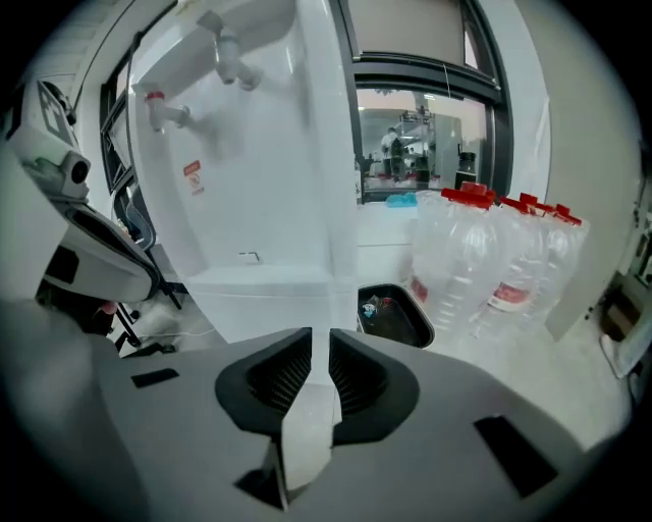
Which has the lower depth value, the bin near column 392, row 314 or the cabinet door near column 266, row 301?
The cabinet door.
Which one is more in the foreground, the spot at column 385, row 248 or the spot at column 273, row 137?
The spot at column 273, row 137.
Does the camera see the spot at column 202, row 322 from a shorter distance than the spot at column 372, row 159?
Yep.
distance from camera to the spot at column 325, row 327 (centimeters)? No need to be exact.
21 cm.
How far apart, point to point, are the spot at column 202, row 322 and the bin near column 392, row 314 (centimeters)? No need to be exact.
87 cm.
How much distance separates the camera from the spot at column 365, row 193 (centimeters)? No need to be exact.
73 cm.
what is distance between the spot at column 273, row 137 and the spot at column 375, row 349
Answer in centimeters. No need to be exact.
19 cm.
